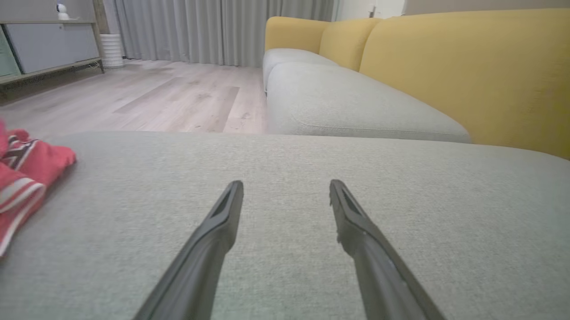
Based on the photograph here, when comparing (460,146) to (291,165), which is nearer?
(291,165)

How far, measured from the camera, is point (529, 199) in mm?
248

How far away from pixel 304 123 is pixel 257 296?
18.39 inches

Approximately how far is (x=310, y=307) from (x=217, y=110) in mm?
1562

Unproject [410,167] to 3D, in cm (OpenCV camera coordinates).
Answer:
(16.8, -0.3, 28.9)

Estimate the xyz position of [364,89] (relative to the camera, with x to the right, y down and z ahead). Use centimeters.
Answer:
(29.3, -30.0, 80.2)

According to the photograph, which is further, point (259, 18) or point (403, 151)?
point (259, 18)

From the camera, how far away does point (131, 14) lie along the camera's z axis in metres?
2.887

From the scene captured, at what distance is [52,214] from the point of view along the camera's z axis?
0.182 m

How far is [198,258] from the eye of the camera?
65 mm

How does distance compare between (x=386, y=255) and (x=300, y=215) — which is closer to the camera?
(x=386, y=255)

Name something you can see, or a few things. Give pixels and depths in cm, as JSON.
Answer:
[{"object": "yellow backrest", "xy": [467, 66], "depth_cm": 67.7}, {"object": "low cabinet", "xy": [49, 44], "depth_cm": 157.3}]

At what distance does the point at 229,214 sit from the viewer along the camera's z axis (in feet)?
0.273

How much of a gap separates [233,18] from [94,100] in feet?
7.620

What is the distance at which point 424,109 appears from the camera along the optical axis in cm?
69.6

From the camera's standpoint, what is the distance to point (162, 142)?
31.3 centimetres

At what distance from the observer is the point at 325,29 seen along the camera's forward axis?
2.297 m
